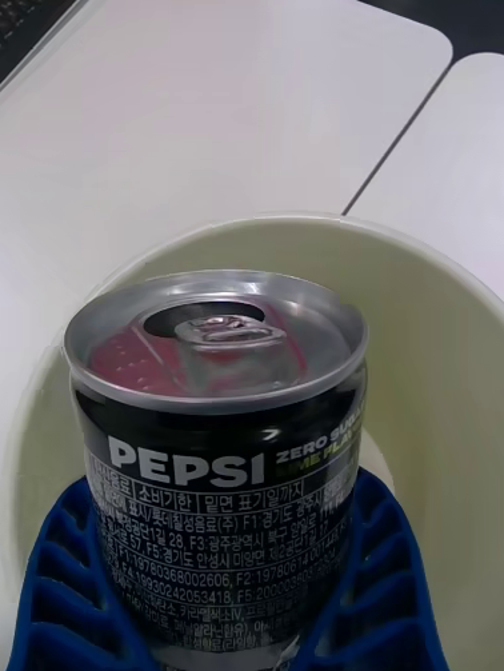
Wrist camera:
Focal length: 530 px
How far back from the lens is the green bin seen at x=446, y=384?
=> 25 centimeters
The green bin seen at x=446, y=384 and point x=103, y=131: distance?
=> 45 centimeters
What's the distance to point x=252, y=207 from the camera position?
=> 49 centimeters
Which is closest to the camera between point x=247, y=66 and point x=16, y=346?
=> point x=16, y=346
